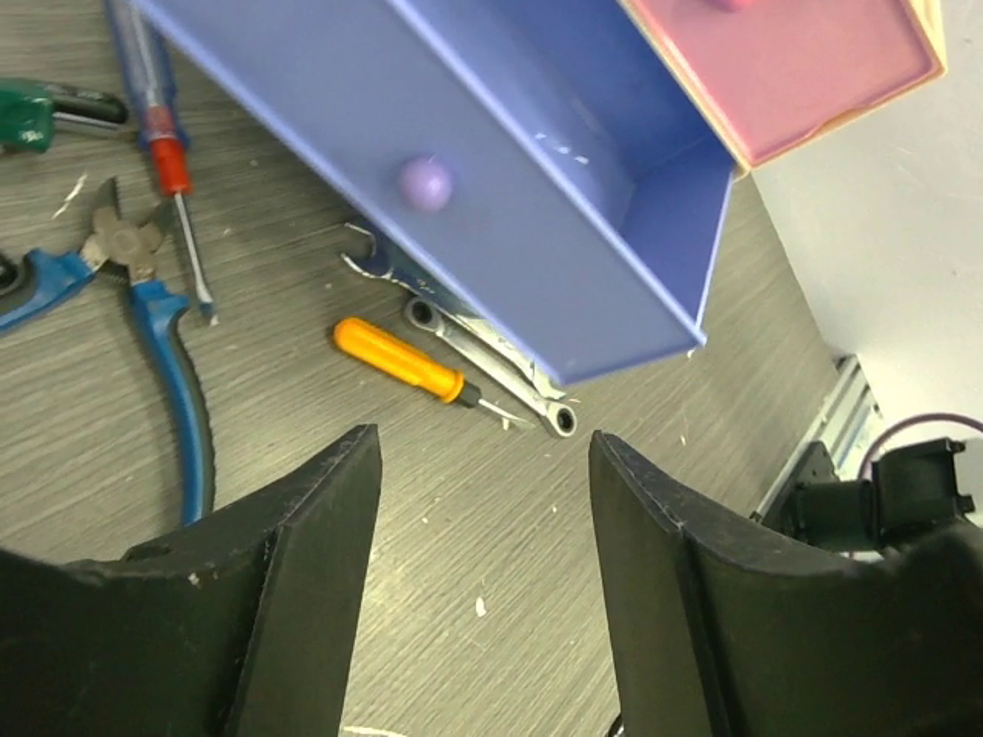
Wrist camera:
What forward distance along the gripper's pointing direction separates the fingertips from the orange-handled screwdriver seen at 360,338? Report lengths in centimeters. 12.0 cm.
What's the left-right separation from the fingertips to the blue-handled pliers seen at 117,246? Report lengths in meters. Estimate: 0.146 m left.
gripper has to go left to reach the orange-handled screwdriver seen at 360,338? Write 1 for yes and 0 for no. 1
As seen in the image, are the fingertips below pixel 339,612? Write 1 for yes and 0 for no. 0.
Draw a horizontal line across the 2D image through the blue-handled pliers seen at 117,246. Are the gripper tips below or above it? The gripper tips appear below the blue-handled pliers seen at 117,246 in the 2D image.
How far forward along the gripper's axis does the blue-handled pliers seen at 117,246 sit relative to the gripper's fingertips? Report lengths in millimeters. 106 mm forward.
